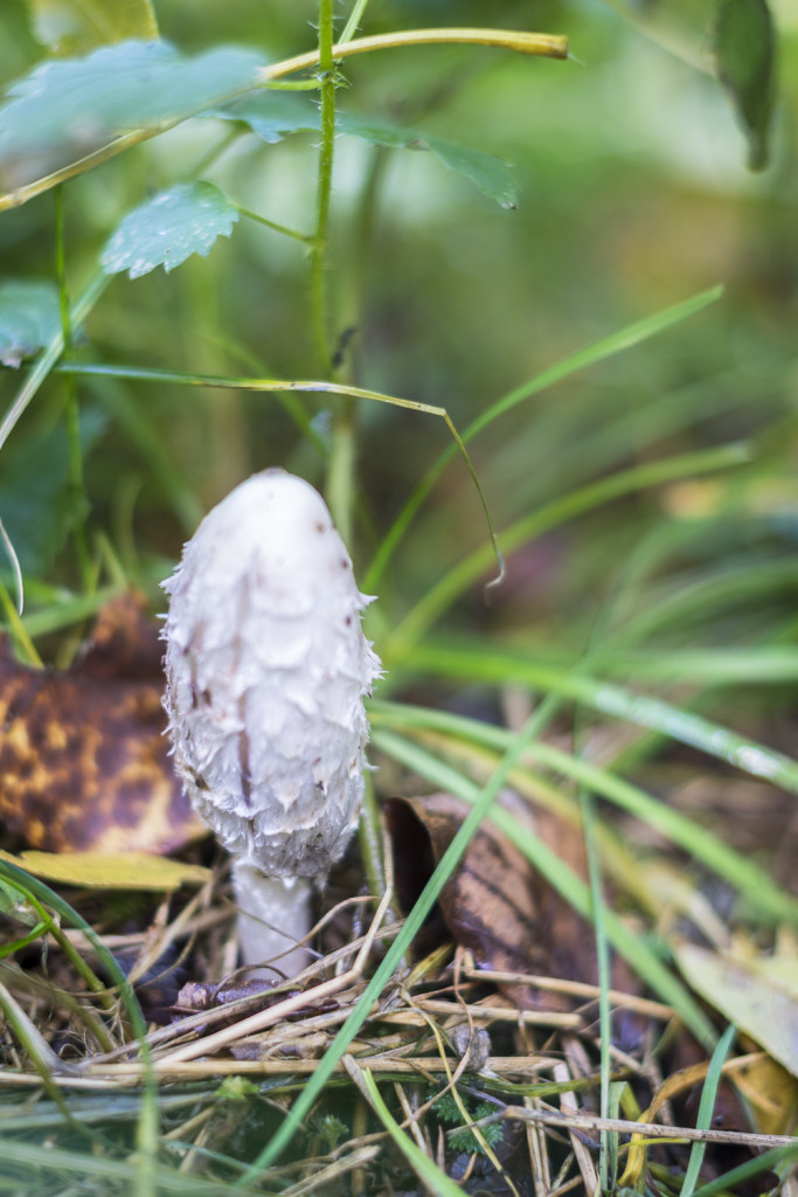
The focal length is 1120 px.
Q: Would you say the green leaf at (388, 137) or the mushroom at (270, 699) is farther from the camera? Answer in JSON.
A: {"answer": "green leaf"}
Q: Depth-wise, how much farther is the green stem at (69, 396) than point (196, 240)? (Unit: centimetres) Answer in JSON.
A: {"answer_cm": 5.2}
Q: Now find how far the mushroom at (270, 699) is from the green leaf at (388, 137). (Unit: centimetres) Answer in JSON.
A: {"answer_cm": 13.7}
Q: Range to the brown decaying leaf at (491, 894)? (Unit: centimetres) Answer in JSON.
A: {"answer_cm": 29.1}
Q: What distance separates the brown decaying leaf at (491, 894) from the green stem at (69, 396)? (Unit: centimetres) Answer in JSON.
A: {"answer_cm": 17.2}
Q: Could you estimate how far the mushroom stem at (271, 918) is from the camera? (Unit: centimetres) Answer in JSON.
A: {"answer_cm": 28.0}
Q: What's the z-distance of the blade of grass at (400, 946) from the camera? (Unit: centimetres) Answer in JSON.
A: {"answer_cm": 25.0}
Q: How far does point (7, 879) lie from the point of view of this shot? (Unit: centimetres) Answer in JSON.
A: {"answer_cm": 25.1}
